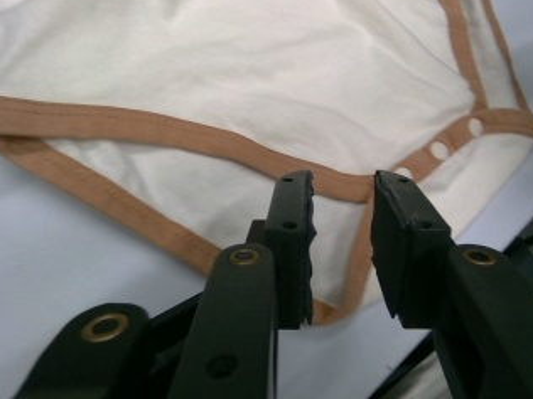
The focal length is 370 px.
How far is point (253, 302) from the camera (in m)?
0.060
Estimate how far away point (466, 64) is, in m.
0.209
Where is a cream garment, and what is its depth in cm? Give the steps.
Pixel: (343, 86)
Edge pixels: (10, 159), (523, 159)
Apparent span = 523 - 10 = 513 px
True span ≈ 21.7 cm
Depth = focal length * true span / apparent span = 370 * 21.7 / 513 = 15.7 cm
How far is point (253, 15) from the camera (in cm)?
17.3
